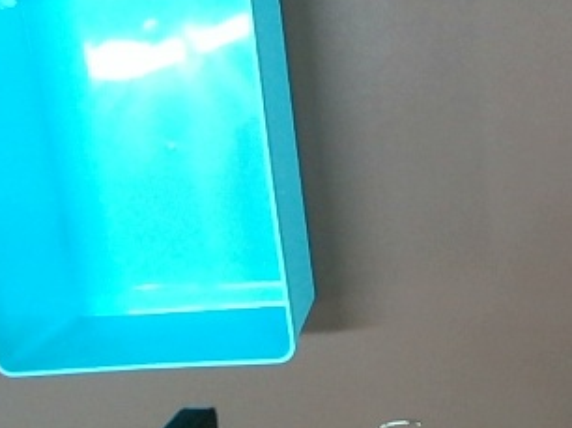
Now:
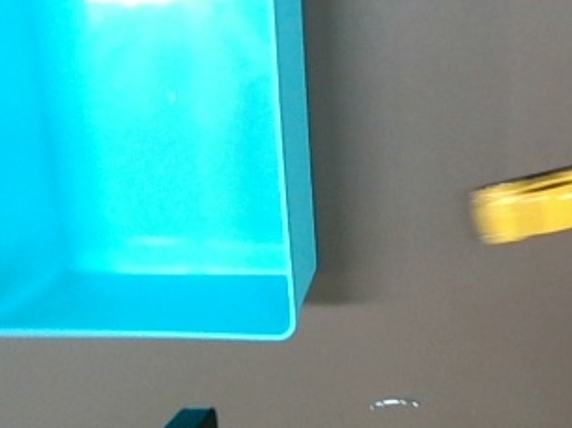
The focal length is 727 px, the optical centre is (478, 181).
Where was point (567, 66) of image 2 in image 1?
[534, 90]
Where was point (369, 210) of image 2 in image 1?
[360, 239]
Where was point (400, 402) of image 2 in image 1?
[405, 423]
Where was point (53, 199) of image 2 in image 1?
[65, 250]
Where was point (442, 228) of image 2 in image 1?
[430, 252]
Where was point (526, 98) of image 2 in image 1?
[499, 122]
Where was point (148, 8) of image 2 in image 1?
[145, 66]
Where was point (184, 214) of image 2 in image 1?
[187, 255]
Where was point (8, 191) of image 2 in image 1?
[23, 244]
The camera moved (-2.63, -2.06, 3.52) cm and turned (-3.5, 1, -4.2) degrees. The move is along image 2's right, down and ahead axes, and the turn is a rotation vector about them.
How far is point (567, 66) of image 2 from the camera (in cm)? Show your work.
Same point in image 1: (534, 90)
Lens distortion: small
Corrected for the turn = (534, 90) rotated by (3.5, -1, 4.2) degrees = (530, 49)
Disparity in x = 530 - 567 = -37 px
Pixels from centre = 530 - 478 = 52 px
Depth = (focal length * move right - pixels from centre * move ahead) / disparity = (727 * (-2.63) - 52 * 3.52) / (-37) = (-1912.01 - 183.04) / (-37) = -2095.05 / (-37) = 56.6 cm
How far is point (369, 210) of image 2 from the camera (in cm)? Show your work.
Same point in image 1: (360, 239)
Lens distortion: small
Corrected for the turn = (360, 239) rotated by (3.5, -1, 4.2) degrees = (345, 185)
Disparity in y = 185 - 210 = -25 px
Pixels from centre = 185 - 181 = 4 px
Depth = (focal length * move down - pixels from centre * move ahead) / disparity = (727 * (-2.06) - 4 * 3.52) / (-25) = (-1497.62 - 14.08) / (-25) = -1511.7 / (-25) = 60.5 cm
